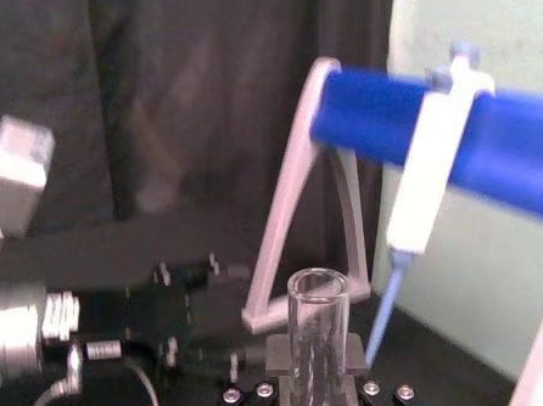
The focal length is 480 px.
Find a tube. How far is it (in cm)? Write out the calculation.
Position in the image: (317, 289)
Edges: (291, 358), (343, 358)
Size in pixels = 343 - 291 = 52 px
Actual size ≈ 1.5 cm
Depth = focal length × actual size / size in pixels = 480 × 1.5 / 52 = 13.8 cm
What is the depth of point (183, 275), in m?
0.37
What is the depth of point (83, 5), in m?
0.62
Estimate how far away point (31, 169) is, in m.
0.22
